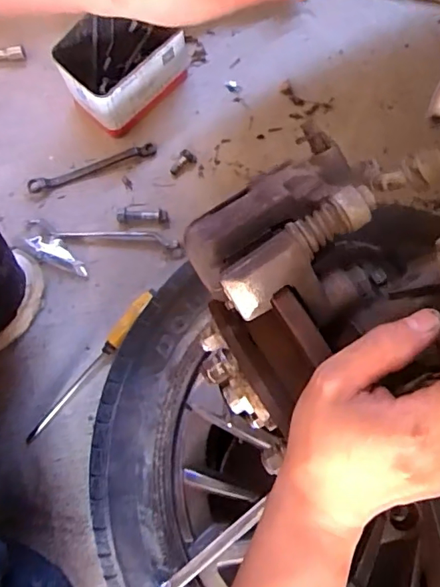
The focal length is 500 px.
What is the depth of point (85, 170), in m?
0.75
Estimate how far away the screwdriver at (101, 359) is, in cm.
69.0
